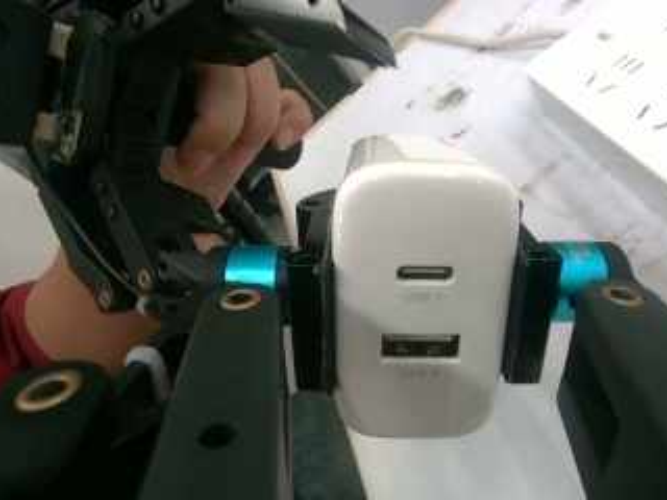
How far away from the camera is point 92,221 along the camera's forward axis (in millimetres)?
157

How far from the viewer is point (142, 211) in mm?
145

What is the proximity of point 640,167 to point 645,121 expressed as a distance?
0.070ft

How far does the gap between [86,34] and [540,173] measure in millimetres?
208

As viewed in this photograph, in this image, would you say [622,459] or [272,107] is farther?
[272,107]

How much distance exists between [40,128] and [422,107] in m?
0.292

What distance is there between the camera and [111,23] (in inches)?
5.67

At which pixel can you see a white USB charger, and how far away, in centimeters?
(424, 303), 8.0 centimeters

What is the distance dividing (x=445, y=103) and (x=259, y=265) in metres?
0.312

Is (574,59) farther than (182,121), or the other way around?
(574,59)

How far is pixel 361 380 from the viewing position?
8.8 centimetres

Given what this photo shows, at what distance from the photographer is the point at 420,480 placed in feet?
0.576

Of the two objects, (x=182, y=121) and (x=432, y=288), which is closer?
(x=432, y=288)

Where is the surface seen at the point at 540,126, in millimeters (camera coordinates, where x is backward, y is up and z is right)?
(-258, 73, 122)

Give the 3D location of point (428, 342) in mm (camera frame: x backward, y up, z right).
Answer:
(-83, -17, 18)

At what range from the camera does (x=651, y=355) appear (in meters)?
0.058

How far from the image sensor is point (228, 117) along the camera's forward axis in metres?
0.171

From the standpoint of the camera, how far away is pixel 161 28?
0.136 meters
